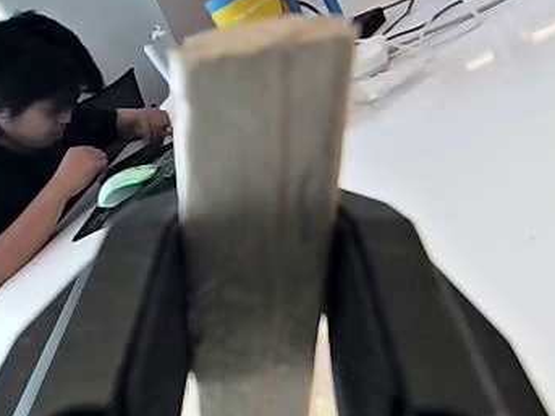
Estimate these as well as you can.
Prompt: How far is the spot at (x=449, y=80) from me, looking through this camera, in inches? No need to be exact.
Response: approx. 21 inches

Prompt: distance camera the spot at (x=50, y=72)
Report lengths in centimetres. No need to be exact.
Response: approx. 92 centimetres

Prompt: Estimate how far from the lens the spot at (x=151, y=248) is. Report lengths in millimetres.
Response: approx. 72 millimetres

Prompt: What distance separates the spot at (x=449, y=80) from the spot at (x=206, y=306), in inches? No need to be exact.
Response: approx. 21 inches

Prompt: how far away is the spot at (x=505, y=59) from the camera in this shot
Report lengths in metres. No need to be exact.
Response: approx. 0.51 metres

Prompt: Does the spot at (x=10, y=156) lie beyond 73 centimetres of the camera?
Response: yes

